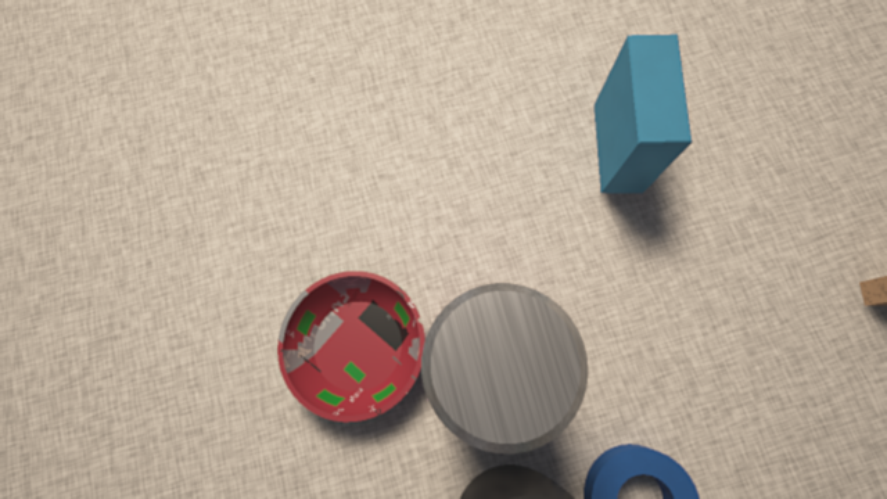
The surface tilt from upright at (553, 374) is 90 deg.
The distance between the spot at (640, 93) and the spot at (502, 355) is 171 millimeters.
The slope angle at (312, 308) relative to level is 55 deg.
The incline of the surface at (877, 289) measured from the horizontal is 90 deg.
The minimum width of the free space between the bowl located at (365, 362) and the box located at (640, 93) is 146 millimeters.
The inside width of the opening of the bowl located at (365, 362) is 81 millimeters.
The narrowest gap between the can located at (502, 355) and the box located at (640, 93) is 107 millimeters.
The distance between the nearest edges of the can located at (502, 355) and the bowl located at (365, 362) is 6 millimeters.
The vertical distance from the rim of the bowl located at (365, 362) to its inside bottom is 20 millimeters.
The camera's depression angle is 75 deg.
